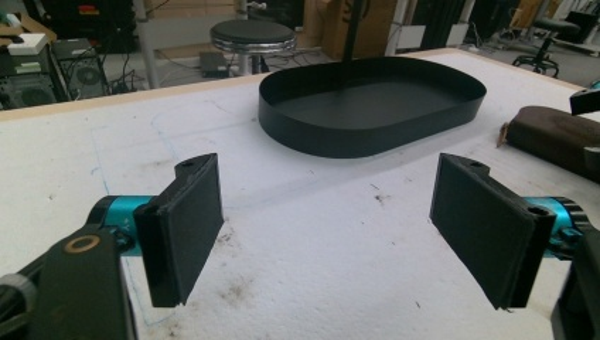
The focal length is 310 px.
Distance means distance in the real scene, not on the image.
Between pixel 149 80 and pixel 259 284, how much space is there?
68.08 inches

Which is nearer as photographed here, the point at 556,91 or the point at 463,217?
the point at 463,217

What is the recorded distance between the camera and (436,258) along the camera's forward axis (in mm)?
190

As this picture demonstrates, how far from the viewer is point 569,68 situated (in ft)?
10.383

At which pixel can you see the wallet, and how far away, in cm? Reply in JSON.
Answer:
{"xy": [559, 135], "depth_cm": 29.1}

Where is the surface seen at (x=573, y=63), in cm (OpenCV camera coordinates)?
(304.7, -117.4, 336.9)

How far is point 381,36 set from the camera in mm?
2419

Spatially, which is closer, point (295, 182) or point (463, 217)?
point (463, 217)

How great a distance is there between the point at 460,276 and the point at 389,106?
0.811ft

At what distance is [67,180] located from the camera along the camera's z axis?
0.217 m

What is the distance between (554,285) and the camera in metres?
0.182

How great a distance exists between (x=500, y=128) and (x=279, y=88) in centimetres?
27.4

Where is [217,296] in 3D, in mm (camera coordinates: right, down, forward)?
(-41, 65, 156)

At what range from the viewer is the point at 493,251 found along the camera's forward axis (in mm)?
78

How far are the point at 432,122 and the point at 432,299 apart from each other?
0.649ft

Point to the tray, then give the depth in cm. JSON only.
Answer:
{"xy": [371, 104], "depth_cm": 38.4}

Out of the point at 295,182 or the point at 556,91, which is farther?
the point at 556,91

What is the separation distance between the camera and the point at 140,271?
0.535 ft

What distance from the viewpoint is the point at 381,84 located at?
444 millimetres
